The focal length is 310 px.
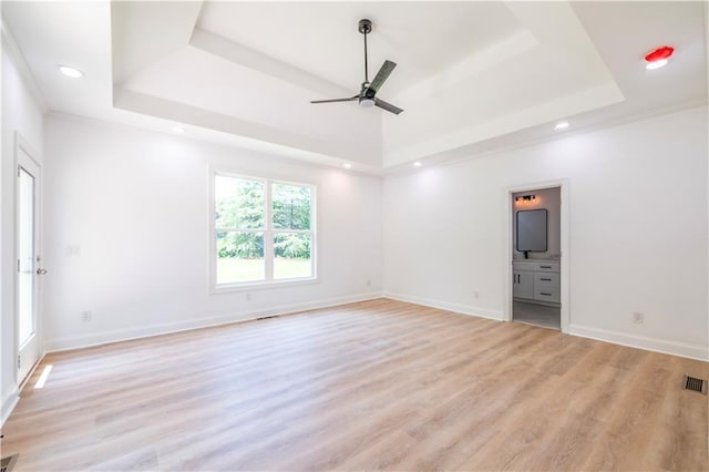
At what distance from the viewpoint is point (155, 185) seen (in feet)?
13.6

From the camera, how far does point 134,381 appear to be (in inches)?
109

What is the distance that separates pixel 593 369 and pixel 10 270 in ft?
16.5

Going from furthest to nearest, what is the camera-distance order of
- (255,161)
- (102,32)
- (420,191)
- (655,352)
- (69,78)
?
(420,191), (255,161), (655,352), (69,78), (102,32)

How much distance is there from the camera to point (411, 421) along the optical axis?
215cm

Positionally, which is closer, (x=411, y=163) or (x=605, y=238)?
(x=605, y=238)

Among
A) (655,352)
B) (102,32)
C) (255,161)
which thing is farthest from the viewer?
(255,161)

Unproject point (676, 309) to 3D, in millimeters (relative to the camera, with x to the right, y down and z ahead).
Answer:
(3521, 806, 3416)

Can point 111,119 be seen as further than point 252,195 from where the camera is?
No

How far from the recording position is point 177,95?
12.0 feet

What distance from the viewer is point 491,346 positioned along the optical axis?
12.1ft

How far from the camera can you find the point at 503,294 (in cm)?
485

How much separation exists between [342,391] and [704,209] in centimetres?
413

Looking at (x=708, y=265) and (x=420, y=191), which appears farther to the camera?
(x=420, y=191)

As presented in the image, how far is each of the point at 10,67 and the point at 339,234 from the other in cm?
460

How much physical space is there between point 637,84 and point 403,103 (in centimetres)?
255

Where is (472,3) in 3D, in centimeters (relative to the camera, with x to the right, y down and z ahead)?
(102, -200, 269)

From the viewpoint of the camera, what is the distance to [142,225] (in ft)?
13.3

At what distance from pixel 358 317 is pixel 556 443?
336 centimetres

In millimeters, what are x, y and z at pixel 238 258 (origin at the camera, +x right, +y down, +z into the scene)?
(-1834, 360, 4945)

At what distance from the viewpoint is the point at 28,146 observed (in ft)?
9.23

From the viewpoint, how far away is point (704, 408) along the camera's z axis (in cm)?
231

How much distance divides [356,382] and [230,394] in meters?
1.04
